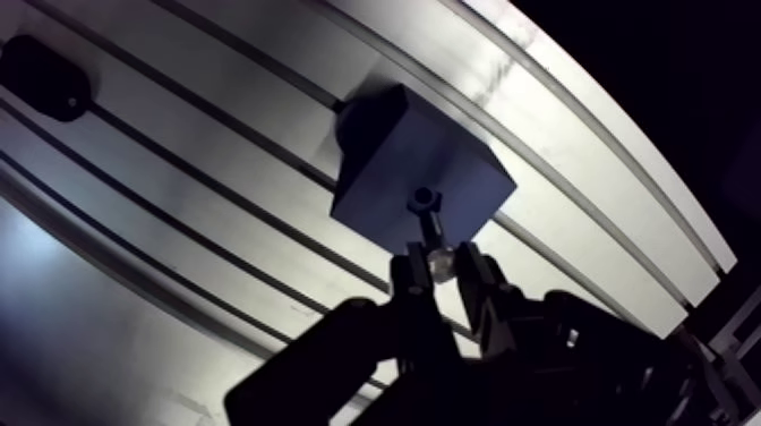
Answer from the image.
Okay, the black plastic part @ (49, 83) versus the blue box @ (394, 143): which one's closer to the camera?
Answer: That's the blue box.
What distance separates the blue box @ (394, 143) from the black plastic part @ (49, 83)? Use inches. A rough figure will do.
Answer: Best guess: 10 in.
